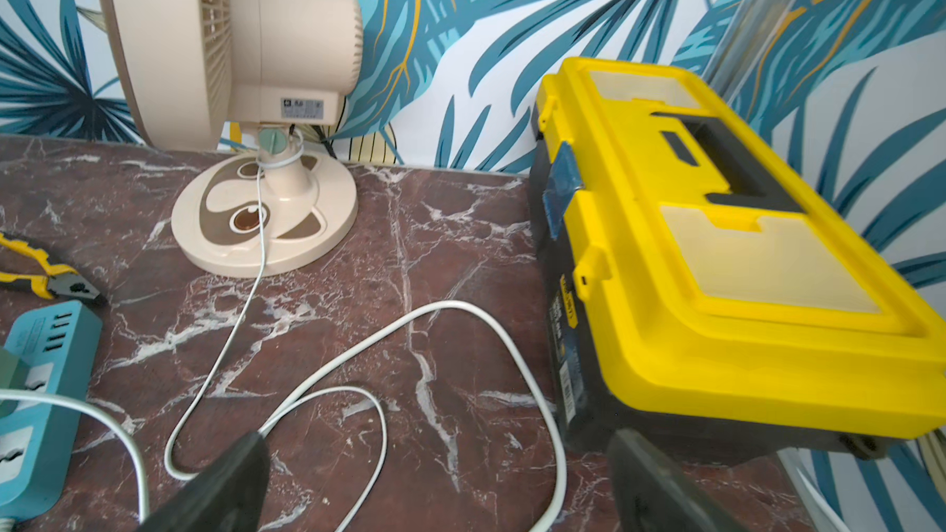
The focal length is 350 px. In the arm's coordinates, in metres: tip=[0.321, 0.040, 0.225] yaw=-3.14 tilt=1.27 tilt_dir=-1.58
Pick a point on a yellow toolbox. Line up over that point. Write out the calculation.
Yellow toolbox: at (705, 241)
Spot straight below the gripper: below the picture
Offset right in the picture ~ 0.158 m
Offset up in the picture ~ 0.121 m
Picture right, in the arm's axes = (cos(yaw), sin(yaw)) = (cos(-3.14), sin(-3.14)) = (-1.000, -0.002)
Picture up, in the arm's axes = (-sin(yaw), cos(yaw)) = (0.002, -1.000)
Move = offset right * picture right + offset up * picture up = 0.158 * (-1.000, -0.002) + 0.121 * (0.002, -1.000) = (-0.158, -0.121) m
New position = tip + move = (0.321, 0.040) + (-0.158, -0.121) = (0.163, -0.081) m
Length of the move = sqrt((-0.158)**2 + (-0.121)**2) = 0.199 m
Lined up before the move (within 0.02 m)? 0.199 >= 0.02, so no
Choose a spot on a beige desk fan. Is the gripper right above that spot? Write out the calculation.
Beige desk fan: at (227, 45)
Spot straight below the gripper: below the picture
Offset right in the picture ~ -0.170 m
Offset up in the picture ~ 0.263 m
Picture right, in the arm's axes = (cos(yaw), sin(yaw)) = (cos(-3.14), sin(-3.14)) = (-1.000, -0.002)
Picture up, in the arm's axes = (-sin(yaw), cos(yaw)) = (0.002, -1.000)
Move = offset right * picture right + offset up * picture up = -0.170 * (-1.000, -0.002) + 0.263 * (0.002, -1.000) = (0.171, -0.263) m
New position = tip + move = (0.321, 0.040) + (0.171, -0.263) = (0.492, -0.223) m
Length of the move = sqrt(0.171**2 + (-0.263)**2) = 0.314 m
Lined up (within 0.02 m)? 0.314 >= 0.02, so no
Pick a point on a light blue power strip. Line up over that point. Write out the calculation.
Light blue power strip: at (47, 351)
Spot straight below the gripper: below the picture
Offset right in the picture ~ -0.319 m
Offset up in the picture ~ 0.119 m
Picture right, in the arm's axes = (cos(yaw), sin(yaw)) = (cos(-3.14), sin(-3.14)) = (-1.000, -0.002)
Picture up, in the arm's axes = (-sin(yaw), cos(yaw)) = (0.002, -1.000)
Move = offset right * picture right + offset up * picture up = -0.319 * (-1.000, -0.002) + 0.119 * (0.002, -1.000) = (0.319, -0.118) m
New position = tip + move = (0.321, 0.040) + (0.319, -0.118) = (0.640, -0.078) m
Length of the move = sqrt(0.319**2 + (-0.118)**2) = 0.340 m
Lined up before the move (within 0.02 m)? 0.340 >= 0.02, so no
